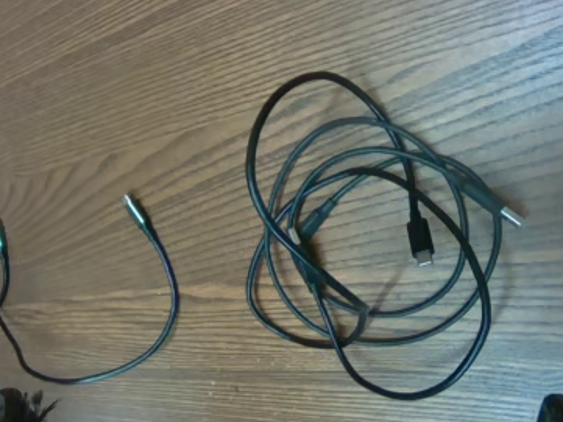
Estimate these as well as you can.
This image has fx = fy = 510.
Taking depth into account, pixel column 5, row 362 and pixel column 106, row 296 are 196 mm apart.
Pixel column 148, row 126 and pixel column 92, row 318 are 195 mm apart.
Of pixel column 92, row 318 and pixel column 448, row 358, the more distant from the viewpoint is pixel column 92, row 318.
